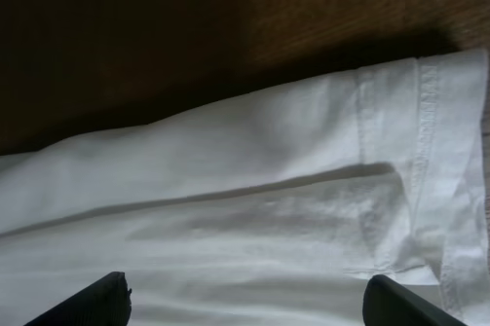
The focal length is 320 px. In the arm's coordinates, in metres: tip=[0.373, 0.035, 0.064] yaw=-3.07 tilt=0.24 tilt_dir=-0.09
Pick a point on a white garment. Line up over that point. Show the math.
White garment: at (295, 190)
Going straight down, the gripper lands at: (276, 204)
Gap right in the image ≈ 0.008 m
Gap up in the image ≈ 0.006 m
Image right, in the arm's axes = (cos(yaw), sin(yaw)) = (cos(-3.07), sin(-3.07)) = (-0.997, -0.072)
Image up, in the arm's axes = (-sin(yaw), cos(yaw)) = (0.072, -0.997)
Move = gap right · image right + gap up · image up = 0.008 · (-0.997, -0.072) + 0.006 · (0.072, -0.997) = (-0.008, -0.007) m
New position = tip + move = (0.373, 0.035) + (-0.008, -0.007) = (0.365, 0.028) m
Length of the move = √((-0.008)² + (-0.007)²) = 0.011 m
Lined up already (within 0.02 m)? 0.011 < 0.02, so yes
